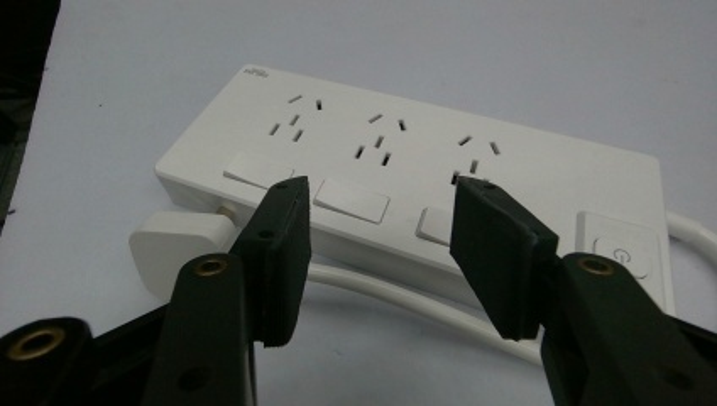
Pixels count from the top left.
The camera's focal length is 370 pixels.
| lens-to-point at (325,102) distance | 191 millimetres |
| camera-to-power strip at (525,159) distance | 165 millimetres |
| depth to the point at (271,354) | 144 millimetres |
